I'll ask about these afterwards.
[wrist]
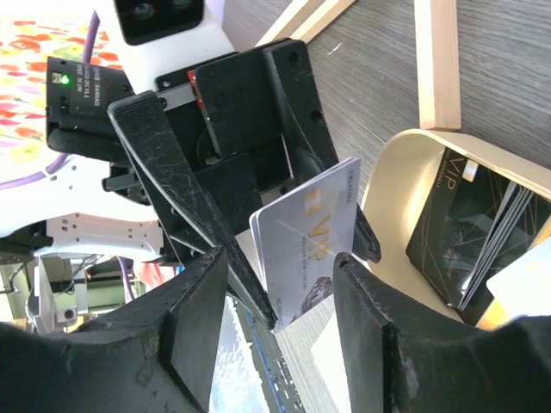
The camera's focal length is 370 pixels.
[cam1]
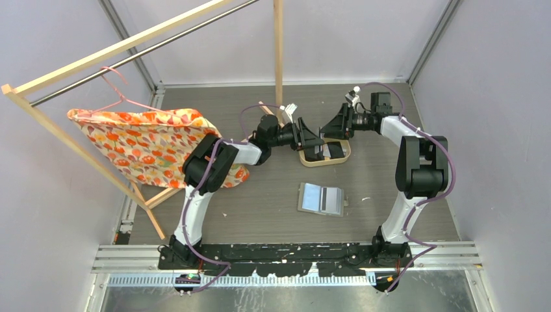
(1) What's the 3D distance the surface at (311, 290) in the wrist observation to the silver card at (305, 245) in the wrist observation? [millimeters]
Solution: About 33 mm
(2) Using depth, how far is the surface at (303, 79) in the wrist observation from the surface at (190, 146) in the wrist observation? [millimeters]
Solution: About 70 mm
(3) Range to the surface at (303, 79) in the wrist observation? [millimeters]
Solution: About 195 mm
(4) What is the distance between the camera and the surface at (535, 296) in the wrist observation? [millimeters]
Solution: About 170 mm
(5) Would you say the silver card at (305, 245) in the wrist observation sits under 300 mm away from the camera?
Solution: Yes
